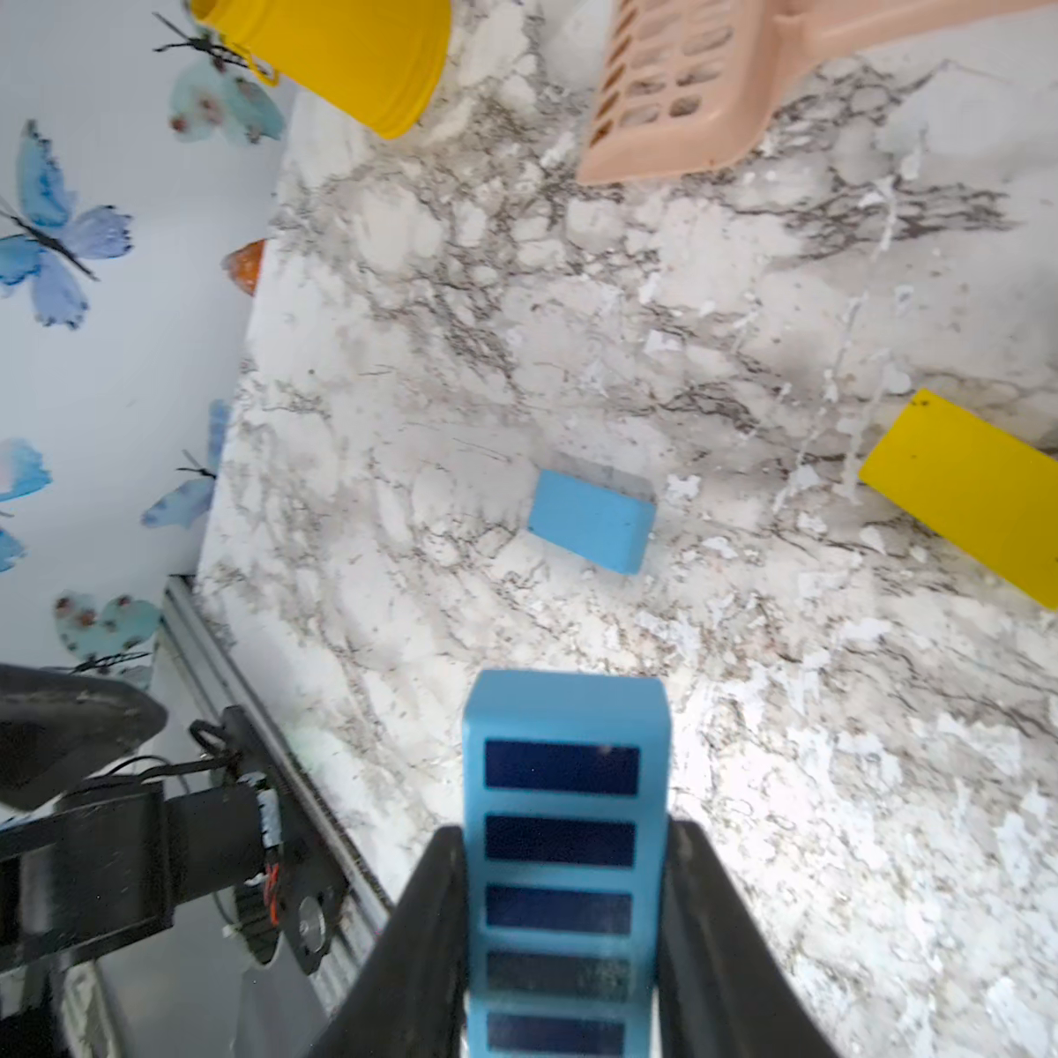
Question: Looking through the camera, which side of the yellow block @ column 1037, row 523 does the light blue block @ column 590, row 519 sit on, right or left?
Answer: left

Question: Pushing the light blue block @ column 590, row 519 in a straight line until it touches the yellow block @ column 1037, row 523: which way does the light blue block @ column 590, row 519 travel in the camera's view, right or left?
Answer: right

